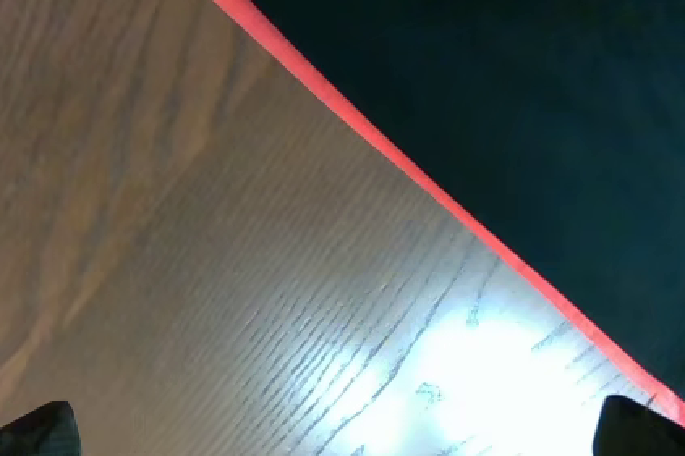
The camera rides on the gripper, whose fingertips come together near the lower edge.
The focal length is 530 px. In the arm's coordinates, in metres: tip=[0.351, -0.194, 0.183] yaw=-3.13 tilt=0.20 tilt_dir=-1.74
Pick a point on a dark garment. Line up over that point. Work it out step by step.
Dark garment: at (616, 96)
Going straight down, the gripper lands at: (321, 233)
Gap right in the image ≈ 0.147 m
Gap up in the image ≈ 0.071 m
Image right, in the arm's axes = (cos(yaw), sin(yaw)) = (cos(-3.13), sin(-3.13)) = (-1.000, -0.012)
Image up, in the arm's axes = (-sin(yaw), cos(yaw)) = (0.012, -1.000)
Move = gap right · image right + gap up · image up = 0.147 · (-1.000, -0.012) + 0.071 · (0.012, -1.000) = (-0.146, -0.073) m
Goal = tip + move = (0.351, -0.194) + (-0.146, -0.073) = (0.205, -0.267) m
Length of the move = √((-0.146)² + (-0.073)²) = 0.163 m
Lined up before the move (within 0.02 m)? 0.163 ≥ 0.02, so no
